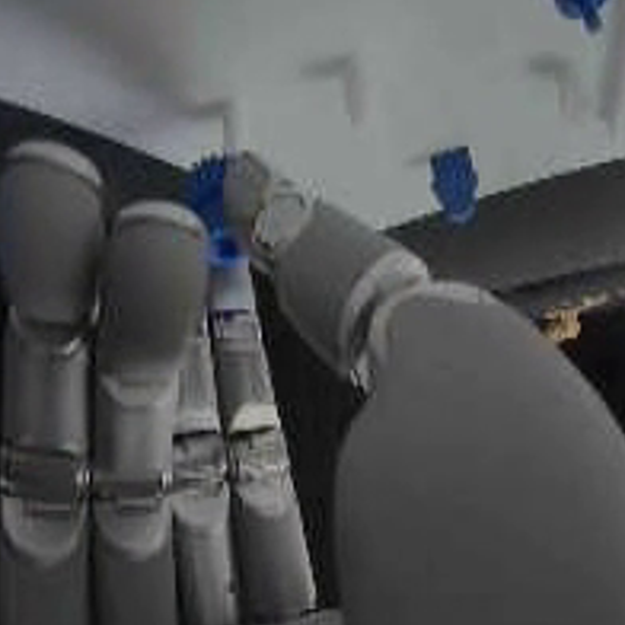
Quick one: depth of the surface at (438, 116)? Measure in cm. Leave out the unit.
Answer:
15.6
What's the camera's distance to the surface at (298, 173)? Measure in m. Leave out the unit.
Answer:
0.185
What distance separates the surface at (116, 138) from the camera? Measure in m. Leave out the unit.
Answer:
0.133
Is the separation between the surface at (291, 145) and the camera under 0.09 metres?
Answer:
No
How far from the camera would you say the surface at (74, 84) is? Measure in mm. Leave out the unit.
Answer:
105
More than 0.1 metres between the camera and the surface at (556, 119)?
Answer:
Yes
